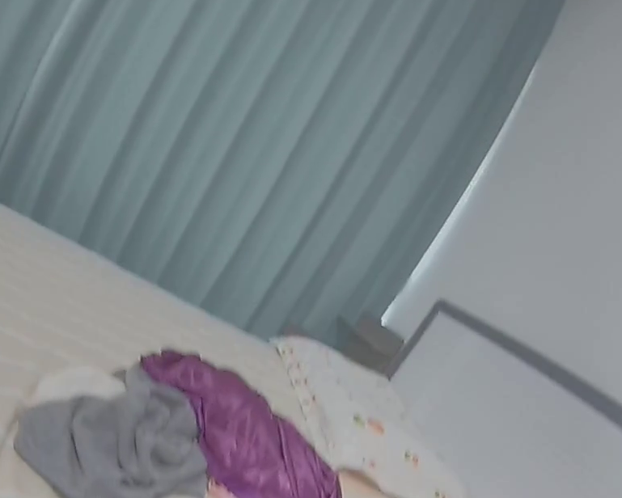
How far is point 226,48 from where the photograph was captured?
152.7 cm

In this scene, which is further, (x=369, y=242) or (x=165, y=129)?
(x=369, y=242)

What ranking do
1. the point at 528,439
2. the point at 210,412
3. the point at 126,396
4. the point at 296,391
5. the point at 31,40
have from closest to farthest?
1. the point at 126,396
2. the point at 210,412
3. the point at 528,439
4. the point at 296,391
5. the point at 31,40

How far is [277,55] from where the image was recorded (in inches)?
62.21

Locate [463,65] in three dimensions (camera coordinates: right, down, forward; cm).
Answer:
(66.2, -78.0, 178.5)

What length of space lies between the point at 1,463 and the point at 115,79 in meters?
1.481

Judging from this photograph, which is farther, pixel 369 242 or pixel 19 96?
pixel 369 242

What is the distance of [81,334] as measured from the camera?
2.150 feet

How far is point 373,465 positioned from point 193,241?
1098 millimetres

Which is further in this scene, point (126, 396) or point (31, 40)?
point (31, 40)

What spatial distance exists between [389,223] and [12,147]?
5.043ft

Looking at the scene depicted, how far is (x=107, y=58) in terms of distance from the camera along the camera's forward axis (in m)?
1.416

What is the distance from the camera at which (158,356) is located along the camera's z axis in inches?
21.73

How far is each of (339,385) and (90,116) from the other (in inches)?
50.68

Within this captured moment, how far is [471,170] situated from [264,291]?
1.031 meters

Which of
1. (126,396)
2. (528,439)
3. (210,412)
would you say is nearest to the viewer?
(126,396)

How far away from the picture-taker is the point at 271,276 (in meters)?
1.708

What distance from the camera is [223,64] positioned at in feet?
5.031

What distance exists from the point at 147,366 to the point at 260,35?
1.403 meters

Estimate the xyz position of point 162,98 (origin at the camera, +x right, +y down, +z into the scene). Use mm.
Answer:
(-521, -579, 1492)

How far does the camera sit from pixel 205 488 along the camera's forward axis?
460mm

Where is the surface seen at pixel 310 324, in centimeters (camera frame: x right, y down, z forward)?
(0.1, 32.1, 181.2)

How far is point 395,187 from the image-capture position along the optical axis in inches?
70.65
